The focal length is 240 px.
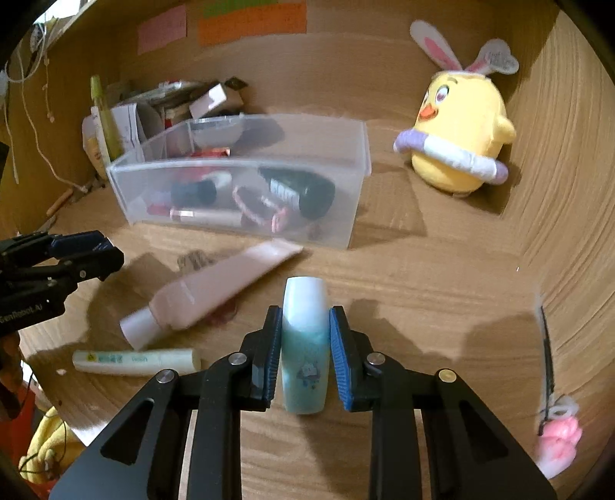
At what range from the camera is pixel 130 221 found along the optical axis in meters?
0.226

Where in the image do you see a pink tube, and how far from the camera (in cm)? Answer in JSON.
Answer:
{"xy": [215, 292], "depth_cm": 14.7}

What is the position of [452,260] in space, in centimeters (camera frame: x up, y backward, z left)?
(-0.5, -18.8, -13.8)

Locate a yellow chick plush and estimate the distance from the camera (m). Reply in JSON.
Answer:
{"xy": [461, 142], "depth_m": 0.198}

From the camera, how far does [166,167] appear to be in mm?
167

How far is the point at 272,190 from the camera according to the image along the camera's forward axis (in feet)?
0.554

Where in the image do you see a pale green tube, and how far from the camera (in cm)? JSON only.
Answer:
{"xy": [135, 362], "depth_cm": 10.5}

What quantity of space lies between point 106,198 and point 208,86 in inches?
9.98

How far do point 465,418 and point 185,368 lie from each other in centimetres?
13.3

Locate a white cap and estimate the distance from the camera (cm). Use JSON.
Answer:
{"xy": [305, 302], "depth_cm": 10.9}

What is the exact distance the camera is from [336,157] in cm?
28.9

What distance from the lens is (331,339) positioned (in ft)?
0.327

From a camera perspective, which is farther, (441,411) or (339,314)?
(339,314)

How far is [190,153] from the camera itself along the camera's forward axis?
30.9 centimetres

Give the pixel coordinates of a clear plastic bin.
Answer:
(246, 181)

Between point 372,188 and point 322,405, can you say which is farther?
point 372,188

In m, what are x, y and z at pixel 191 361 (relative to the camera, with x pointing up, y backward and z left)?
(-0.059, -0.112, 0.062)

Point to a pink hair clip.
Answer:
[554, 442]

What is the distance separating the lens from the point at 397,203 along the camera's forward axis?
0.254 meters

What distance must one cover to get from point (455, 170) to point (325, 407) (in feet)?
0.855

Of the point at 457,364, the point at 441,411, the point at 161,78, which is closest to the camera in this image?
the point at 441,411

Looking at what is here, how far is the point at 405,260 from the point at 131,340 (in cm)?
21.0

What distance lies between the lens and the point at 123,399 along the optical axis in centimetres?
9.8
